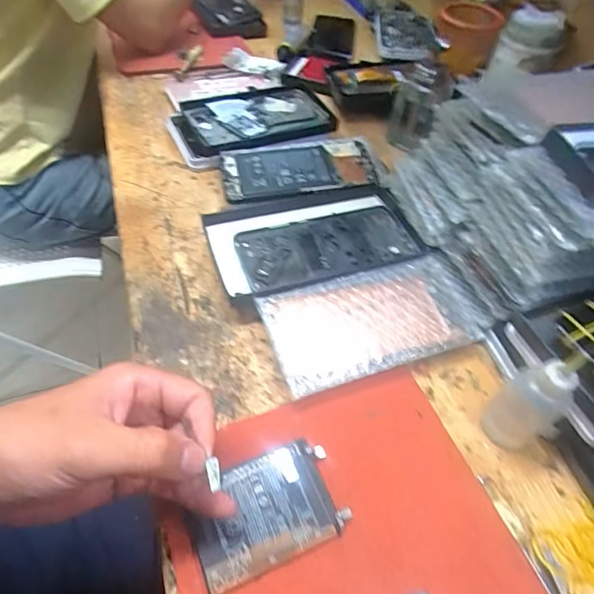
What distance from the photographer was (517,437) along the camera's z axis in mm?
316

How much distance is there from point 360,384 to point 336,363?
0.030 meters

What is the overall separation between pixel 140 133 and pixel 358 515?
487mm

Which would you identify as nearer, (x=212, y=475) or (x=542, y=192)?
(x=212, y=475)

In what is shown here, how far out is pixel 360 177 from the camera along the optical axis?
0.454 metres

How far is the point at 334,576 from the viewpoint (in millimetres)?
259

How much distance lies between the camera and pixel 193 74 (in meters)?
0.616

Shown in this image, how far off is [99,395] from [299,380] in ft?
0.461

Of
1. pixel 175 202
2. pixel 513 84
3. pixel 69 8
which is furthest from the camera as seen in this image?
pixel 69 8

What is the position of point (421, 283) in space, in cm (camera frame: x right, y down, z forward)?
(11.0, -1.2, 38.3)

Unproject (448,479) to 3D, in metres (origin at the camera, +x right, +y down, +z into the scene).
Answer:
(0.106, 0.127, 0.304)

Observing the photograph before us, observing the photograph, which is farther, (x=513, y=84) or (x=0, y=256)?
(x=0, y=256)

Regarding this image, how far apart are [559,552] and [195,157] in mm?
482

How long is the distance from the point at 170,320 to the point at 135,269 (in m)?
0.067

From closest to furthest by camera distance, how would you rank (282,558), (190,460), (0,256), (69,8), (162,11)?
(190,460)
(282,558)
(69,8)
(162,11)
(0,256)

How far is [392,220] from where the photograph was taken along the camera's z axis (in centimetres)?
43.3

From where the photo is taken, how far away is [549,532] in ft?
0.947

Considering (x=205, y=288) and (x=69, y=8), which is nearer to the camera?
(x=205, y=288)

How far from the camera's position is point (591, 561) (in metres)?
0.277

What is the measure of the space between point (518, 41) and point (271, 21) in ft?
1.291

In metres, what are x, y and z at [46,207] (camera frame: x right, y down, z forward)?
(-0.389, -0.139, 0.676)

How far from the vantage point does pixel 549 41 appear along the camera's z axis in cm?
48.7

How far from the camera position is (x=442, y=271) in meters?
0.393
